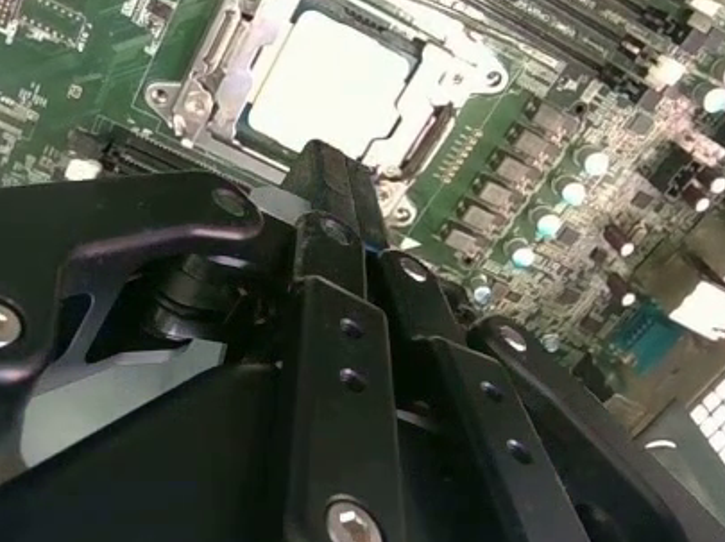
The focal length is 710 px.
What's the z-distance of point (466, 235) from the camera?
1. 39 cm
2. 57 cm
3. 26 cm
3. 26 cm

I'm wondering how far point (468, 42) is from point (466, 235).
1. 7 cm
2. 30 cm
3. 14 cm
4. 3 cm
1. 7 cm

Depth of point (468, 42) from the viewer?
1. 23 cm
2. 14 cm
1. 23 cm

